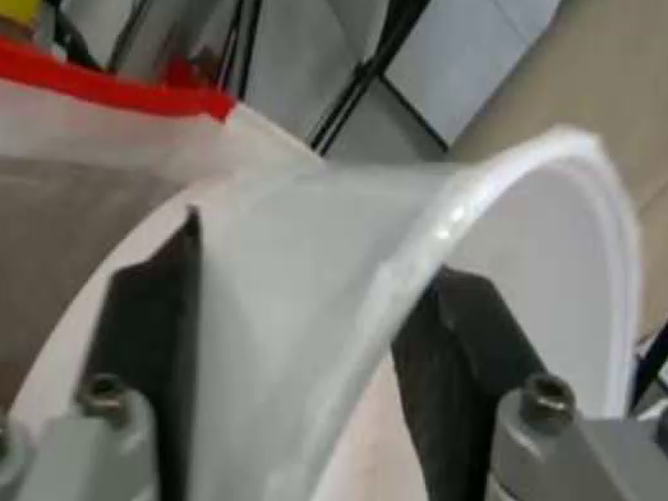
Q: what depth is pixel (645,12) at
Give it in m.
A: ~0.828 metres.
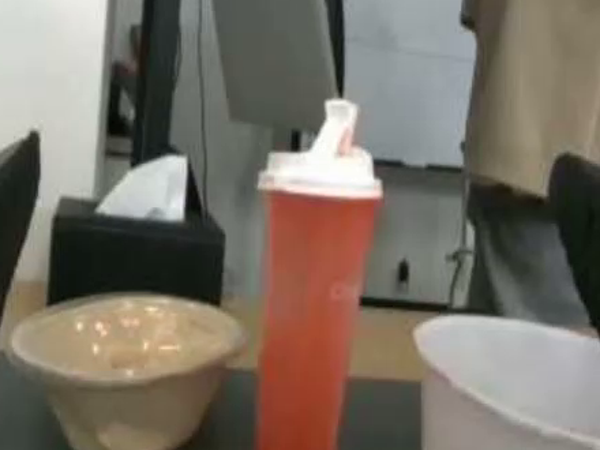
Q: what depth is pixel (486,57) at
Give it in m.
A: ~1.534 metres.
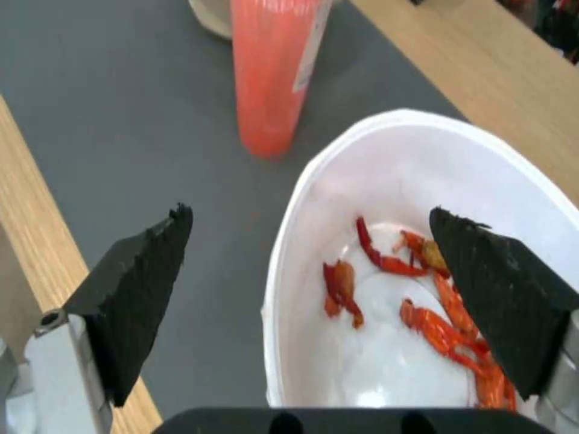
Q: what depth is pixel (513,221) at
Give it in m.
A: ~0.227 metres.
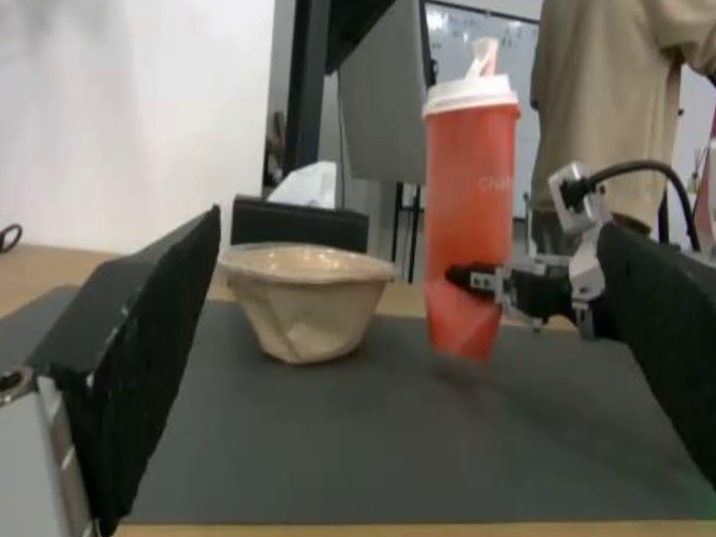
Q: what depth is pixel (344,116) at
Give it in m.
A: ~2.135 metres.
